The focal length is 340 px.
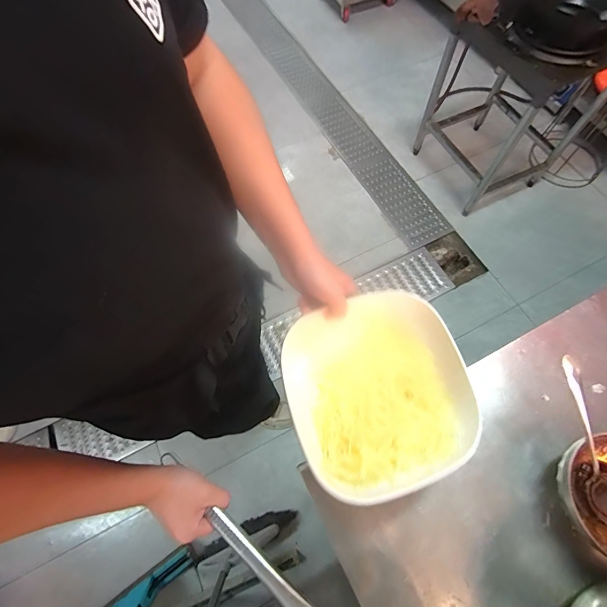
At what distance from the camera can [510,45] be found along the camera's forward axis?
4.025ft

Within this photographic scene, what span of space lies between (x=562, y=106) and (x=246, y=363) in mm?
2431

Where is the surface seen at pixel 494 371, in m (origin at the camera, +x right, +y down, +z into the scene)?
(0.349, 0.124, 0.628)

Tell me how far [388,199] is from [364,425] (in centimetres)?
155.3

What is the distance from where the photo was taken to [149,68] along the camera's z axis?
0.692 feet

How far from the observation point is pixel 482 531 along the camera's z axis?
0.529m

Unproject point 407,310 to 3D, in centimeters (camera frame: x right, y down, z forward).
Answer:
(15.3, 1.0, 51.0)

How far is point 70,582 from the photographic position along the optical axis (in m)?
1.256

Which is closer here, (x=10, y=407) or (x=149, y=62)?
(x=149, y=62)

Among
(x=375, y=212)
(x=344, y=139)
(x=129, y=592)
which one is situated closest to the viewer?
(x=129, y=592)

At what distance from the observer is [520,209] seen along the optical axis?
5.791 ft

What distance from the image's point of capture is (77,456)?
1.372 feet

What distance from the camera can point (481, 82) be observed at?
214.2 cm

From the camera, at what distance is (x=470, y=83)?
2.193m

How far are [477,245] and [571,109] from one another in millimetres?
1015

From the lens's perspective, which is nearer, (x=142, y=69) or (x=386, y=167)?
(x=142, y=69)

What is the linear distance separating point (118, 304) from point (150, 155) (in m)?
0.216

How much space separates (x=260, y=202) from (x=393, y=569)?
55.4 centimetres

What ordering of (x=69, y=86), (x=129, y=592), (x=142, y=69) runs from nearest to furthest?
(x=69, y=86) < (x=142, y=69) < (x=129, y=592)

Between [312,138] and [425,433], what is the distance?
1.931m

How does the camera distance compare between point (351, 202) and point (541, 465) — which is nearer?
point (541, 465)

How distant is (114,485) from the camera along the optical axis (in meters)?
0.425

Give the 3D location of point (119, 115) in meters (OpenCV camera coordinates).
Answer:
(-0.108, -0.110, 0.202)
